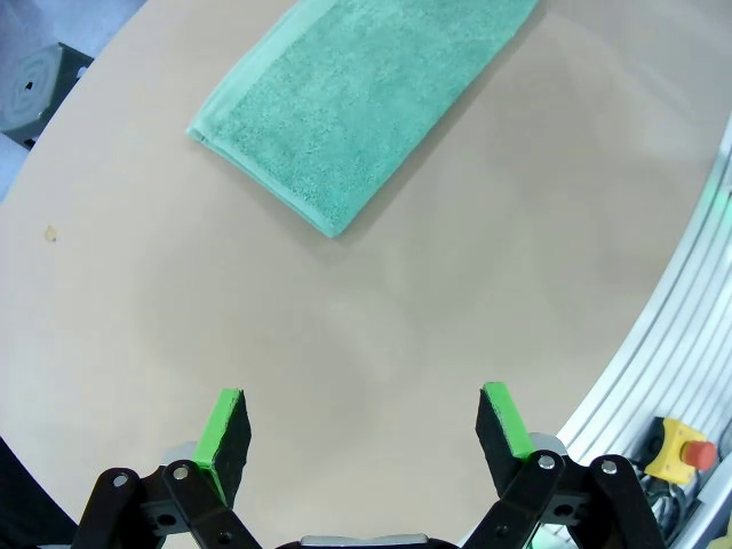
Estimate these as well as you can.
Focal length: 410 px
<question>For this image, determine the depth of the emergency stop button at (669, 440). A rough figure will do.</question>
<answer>Roughly 40 centimetres</answer>
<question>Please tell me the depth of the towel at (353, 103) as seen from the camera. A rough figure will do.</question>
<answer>Roughly 32 centimetres</answer>
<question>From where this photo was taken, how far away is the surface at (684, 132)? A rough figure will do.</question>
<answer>Roughly 33 centimetres</answer>
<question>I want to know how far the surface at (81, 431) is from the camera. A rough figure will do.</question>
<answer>Roughly 33 centimetres</answer>
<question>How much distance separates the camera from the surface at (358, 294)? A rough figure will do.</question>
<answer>Roughly 33 centimetres</answer>
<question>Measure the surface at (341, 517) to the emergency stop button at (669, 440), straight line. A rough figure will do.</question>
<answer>Roughly 42 centimetres</answer>
